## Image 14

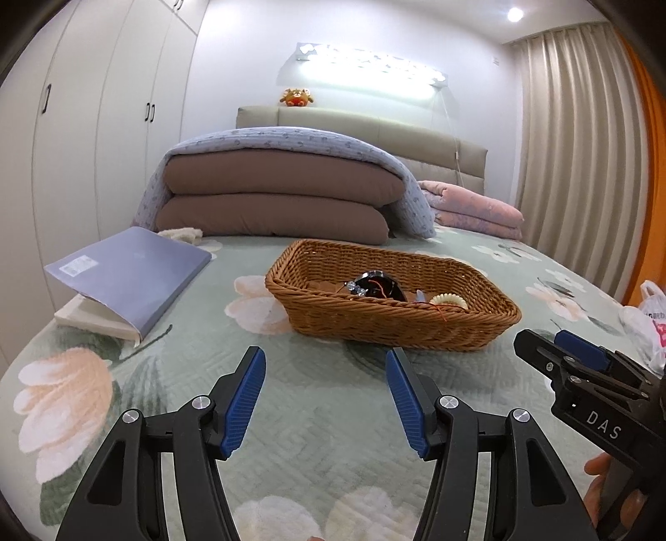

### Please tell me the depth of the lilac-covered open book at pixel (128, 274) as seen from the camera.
27.0 centimeters.

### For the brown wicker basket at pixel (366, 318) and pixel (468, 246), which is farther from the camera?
pixel (468, 246)

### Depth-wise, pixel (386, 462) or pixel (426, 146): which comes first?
Pixel (386, 462), by the look of it.

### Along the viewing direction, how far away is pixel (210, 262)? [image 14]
Approximately 43.9 centimeters.

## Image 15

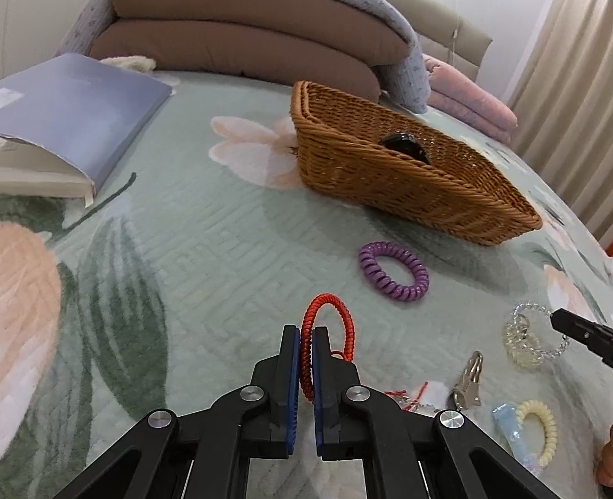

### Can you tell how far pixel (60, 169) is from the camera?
That's 15.8 centimeters.

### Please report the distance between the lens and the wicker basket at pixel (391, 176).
Close to 22.4 centimeters.

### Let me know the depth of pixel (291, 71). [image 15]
It's about 51.1 centimeters away.

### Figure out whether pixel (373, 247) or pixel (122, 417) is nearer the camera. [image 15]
Pretty sure it's pixel (122, 417).

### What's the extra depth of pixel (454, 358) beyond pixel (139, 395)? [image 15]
My estimate is 6.6 centimeters.

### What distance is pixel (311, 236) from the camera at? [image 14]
Somewhere near 63.7 centimeters.

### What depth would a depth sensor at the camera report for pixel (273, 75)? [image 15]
Roughly 51.3 centimeters.

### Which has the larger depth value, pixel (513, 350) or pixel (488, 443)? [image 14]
Pixel (513, 350), I'd say.

